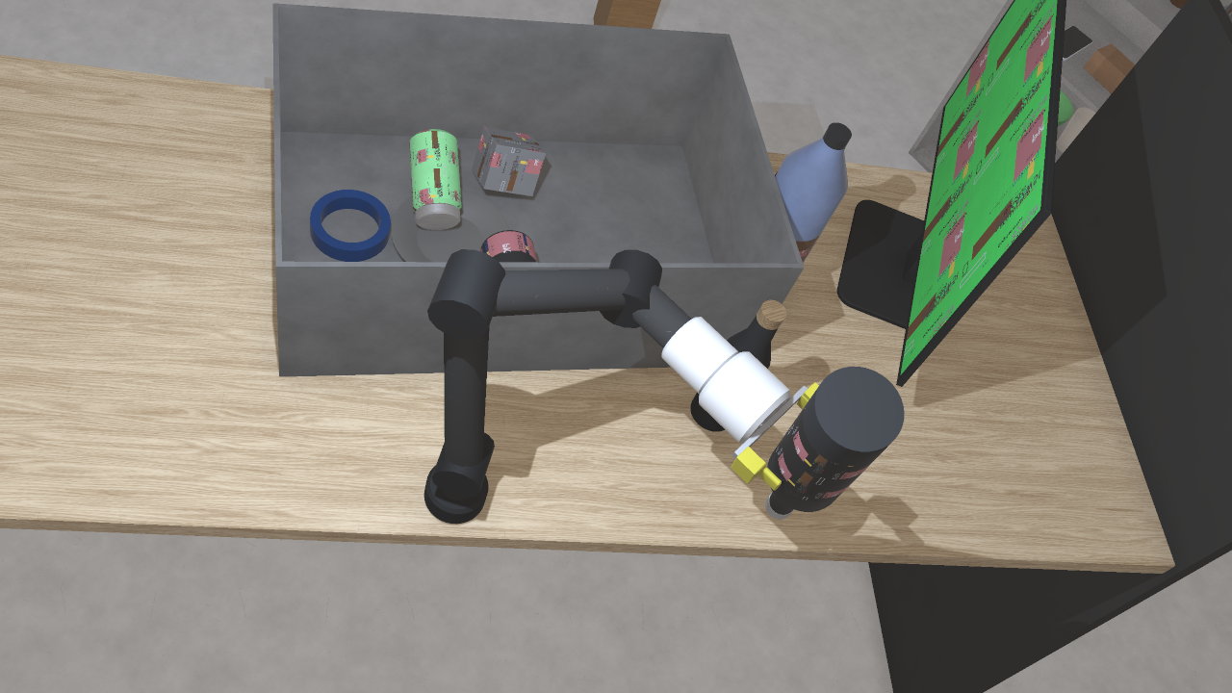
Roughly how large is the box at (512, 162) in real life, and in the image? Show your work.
Real size: about 8.9 cm
Edge pixels: (476, 156), (540, 168)
Size in pixels = sqrt((540 - 476)^2 + (168 - 156)^2) = 65 px
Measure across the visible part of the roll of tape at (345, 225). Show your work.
Real size: about 10.1 cm
Edge pixels: (310, 225), (390, 225)
Size in pixels = 390 - 310 = 80 px
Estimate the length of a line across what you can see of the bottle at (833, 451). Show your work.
Real size: about 7.3 cm
Edge pixels: (797, 417), (858, 476)
Size in pixels = sqrt((858 - 797)^2 + (476 - 417)^2) = 85 px
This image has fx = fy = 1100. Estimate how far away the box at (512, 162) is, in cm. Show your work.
Depth = focal length * real size / size in pixels = 1100 * 8.9 / 65 = 150.6 cm
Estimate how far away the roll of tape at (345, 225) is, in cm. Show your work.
Depth = focal length * real size / size in pixels = 1100 * 10.1 / 80 = 138.9 cm
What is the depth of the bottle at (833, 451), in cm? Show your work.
Depth = focal length * real size / size in pixels = 1100 * 7.3 / 85 = 94.5 cm
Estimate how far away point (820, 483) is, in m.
0.987
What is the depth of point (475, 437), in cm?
113.4
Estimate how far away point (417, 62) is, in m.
1.451
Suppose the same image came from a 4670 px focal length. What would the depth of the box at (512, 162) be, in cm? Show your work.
Depth = focal length * real size / size in pixels = 4670 * 8.9 / 65 = 639.4 cm
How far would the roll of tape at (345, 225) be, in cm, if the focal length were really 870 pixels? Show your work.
Depth = focal length * real size / size in pixels = 870 * 10.1 / 80 = 109.8 cm
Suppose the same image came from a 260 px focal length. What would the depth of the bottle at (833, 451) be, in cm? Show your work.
Depth = focal length * real size / size in pixels = 260 * 7.3 / 85 = 22.3 cm
